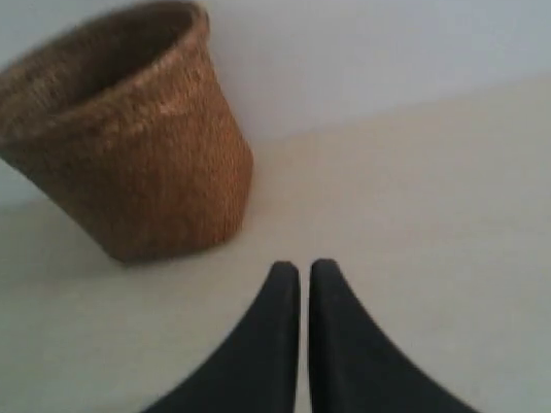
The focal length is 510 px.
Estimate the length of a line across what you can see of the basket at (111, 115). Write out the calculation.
Actual span ≈ 30.6 cm
Edges: (74, 28), (148, 258)
Apparent span = sqrt((148 - 74)^2 + (258 - 28)^2) = 242 px
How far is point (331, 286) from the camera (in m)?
0.10
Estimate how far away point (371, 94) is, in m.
0.69
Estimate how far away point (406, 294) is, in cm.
45.1
